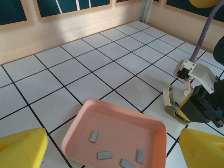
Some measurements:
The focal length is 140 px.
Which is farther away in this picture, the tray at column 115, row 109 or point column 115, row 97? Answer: Point column 115, row 97.
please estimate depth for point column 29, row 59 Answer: Approx. 46.1 centimeters.
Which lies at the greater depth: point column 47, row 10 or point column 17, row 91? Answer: Point column 47, row 10.
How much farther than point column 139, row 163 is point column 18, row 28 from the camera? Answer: Approx. 14.4 centimeters.
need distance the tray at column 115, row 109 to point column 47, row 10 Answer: Approx. 38.7 centimeters.
